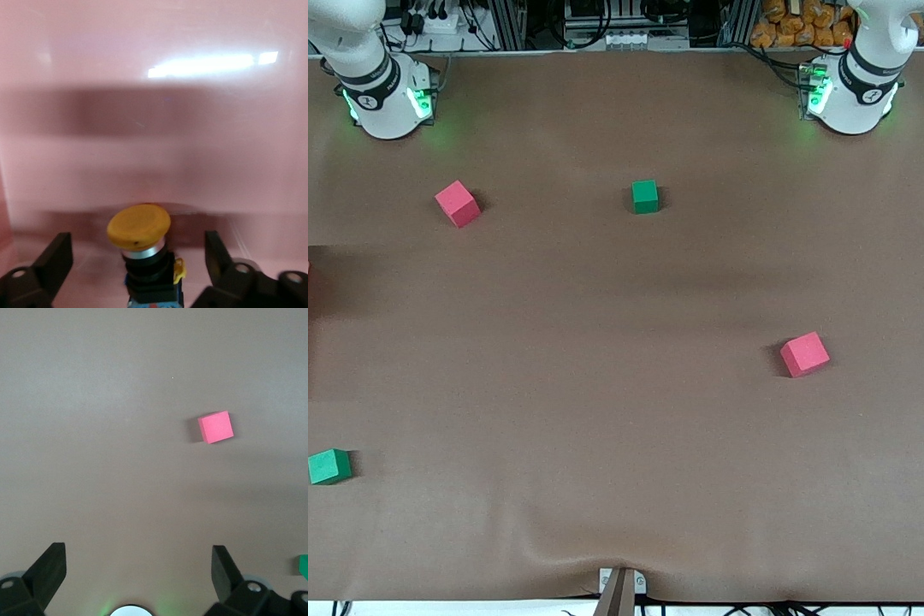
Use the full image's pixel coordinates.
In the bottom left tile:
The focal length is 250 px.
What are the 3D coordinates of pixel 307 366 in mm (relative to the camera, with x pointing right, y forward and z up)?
(356, 575, 222)

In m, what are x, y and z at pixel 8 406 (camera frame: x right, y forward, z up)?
(-0.365, 0.622, 0.138)

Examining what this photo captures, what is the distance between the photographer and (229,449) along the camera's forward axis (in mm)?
618

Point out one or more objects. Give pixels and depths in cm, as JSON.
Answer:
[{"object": "red cube", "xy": [215, 427], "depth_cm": 55.1}]

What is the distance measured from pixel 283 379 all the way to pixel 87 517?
0.598 m

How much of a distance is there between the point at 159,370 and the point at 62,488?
390 mm

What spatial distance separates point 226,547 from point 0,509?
621 mm

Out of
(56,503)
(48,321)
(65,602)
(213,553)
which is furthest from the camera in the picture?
(65,602)

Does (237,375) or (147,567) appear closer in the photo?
(237,375)

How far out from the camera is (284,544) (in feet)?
2.157

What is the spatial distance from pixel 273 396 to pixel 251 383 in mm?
61

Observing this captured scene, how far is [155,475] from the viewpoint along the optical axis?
2.093 ft

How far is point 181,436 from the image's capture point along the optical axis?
61.7 cm

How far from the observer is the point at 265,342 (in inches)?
22.41

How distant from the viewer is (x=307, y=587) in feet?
2.222

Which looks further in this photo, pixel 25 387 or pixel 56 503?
pixel 56 503

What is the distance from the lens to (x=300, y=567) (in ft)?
2.161

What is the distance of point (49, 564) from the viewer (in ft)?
0.415
